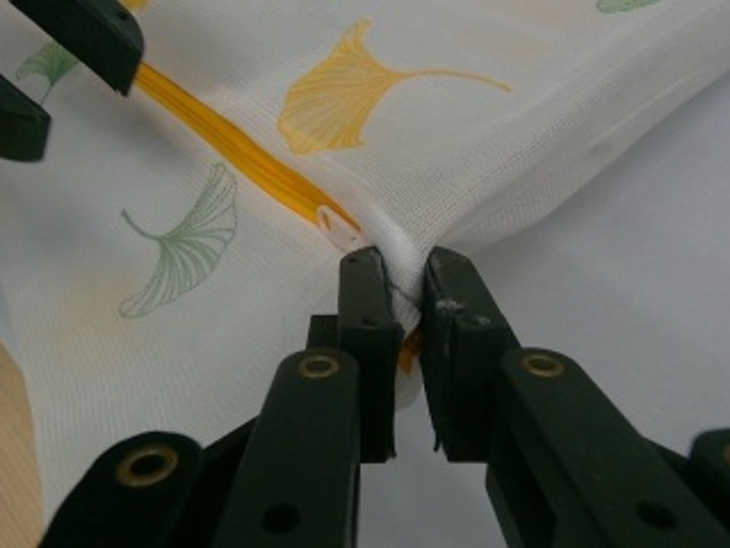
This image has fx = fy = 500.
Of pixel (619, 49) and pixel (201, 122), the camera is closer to pixel (619, 49).
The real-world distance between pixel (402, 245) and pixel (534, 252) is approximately 7.1cm.
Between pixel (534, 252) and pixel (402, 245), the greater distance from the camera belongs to pixel (534, 252).
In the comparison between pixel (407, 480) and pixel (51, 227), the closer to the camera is pixel (407, 480).
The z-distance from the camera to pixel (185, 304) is 17.0cm.
